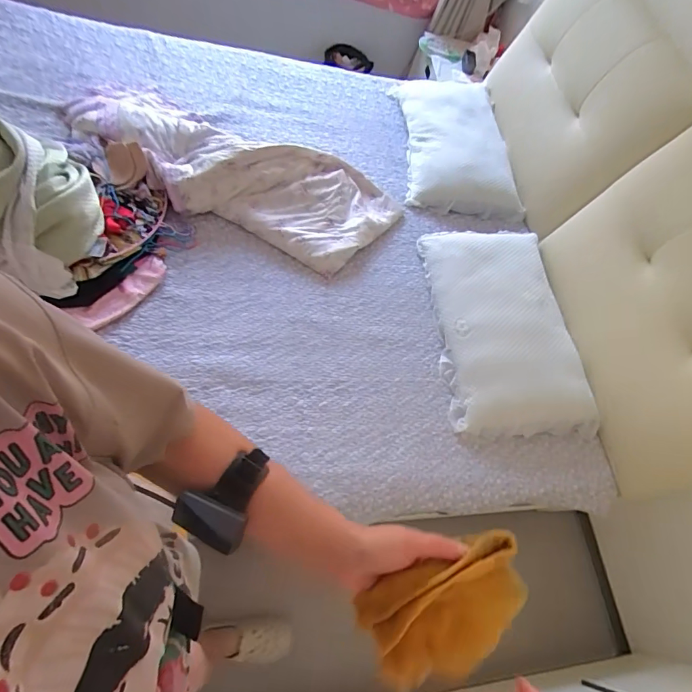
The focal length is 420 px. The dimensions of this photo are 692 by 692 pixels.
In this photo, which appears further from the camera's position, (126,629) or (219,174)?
(219,174)

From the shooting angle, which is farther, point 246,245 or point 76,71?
point 76,71

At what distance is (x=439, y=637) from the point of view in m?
0.42

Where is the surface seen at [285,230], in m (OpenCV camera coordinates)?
(-0.187, -0.356, 1.307)

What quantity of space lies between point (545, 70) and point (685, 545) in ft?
5.42

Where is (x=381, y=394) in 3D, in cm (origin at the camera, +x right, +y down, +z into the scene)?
(10.1, 13.7, 120.2)

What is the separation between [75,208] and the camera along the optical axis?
3.434 feet

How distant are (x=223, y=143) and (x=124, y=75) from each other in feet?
1.85

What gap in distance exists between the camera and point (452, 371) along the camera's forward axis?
126.5 cm

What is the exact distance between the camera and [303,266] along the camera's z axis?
131.6 centimetres

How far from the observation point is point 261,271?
127.8 centimetres

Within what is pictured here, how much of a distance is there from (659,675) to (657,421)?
0.74 metres

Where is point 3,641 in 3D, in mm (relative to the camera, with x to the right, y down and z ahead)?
(-164, 142, 203)

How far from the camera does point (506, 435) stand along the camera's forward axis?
122.0 cm

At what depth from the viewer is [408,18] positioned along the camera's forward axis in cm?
204.3

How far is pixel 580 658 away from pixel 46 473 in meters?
1.66

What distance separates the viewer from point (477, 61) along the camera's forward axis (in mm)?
1927

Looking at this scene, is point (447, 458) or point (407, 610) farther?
point (447, 458)

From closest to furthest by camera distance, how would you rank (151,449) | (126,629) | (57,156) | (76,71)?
(126,629) → (151,449) → (57,156) → (76,71)

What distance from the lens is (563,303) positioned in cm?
145.1

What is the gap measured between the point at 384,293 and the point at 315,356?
1.045ft

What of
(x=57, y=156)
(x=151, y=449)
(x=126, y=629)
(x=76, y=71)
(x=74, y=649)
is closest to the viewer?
(x=74, y=649)

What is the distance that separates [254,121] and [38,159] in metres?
0.74
